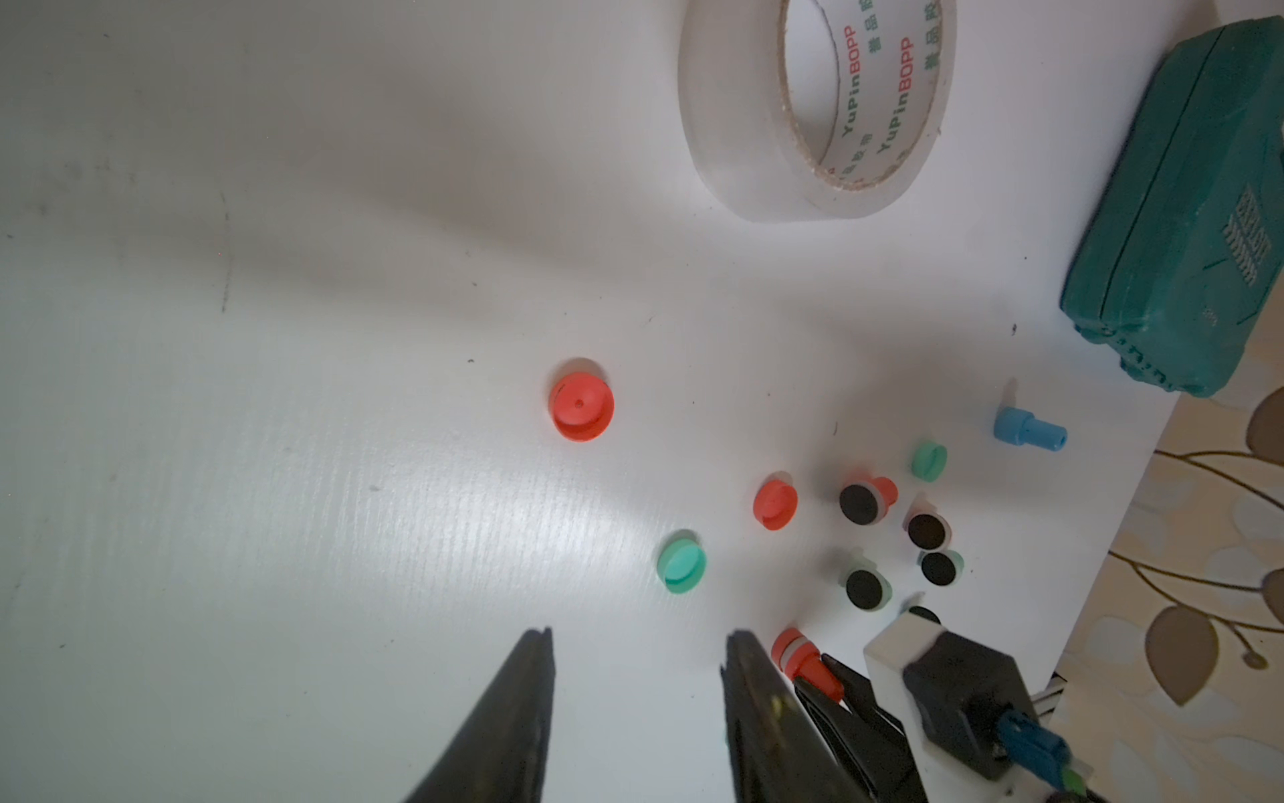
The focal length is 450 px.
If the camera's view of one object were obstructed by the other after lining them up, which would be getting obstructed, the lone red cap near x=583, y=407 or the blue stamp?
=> the blue stamp
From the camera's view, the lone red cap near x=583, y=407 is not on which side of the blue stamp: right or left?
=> right
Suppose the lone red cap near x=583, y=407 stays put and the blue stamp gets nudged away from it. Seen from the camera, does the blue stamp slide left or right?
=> right
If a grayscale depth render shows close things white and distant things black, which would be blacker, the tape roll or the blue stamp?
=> the blue stamp
